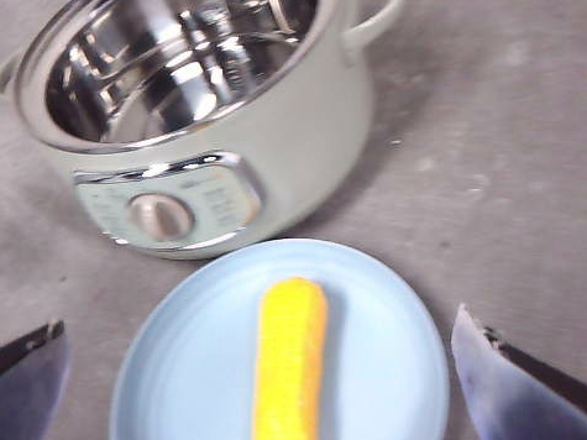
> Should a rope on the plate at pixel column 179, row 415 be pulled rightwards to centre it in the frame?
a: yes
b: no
a: yes
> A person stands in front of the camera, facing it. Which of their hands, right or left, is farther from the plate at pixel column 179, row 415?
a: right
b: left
b: left
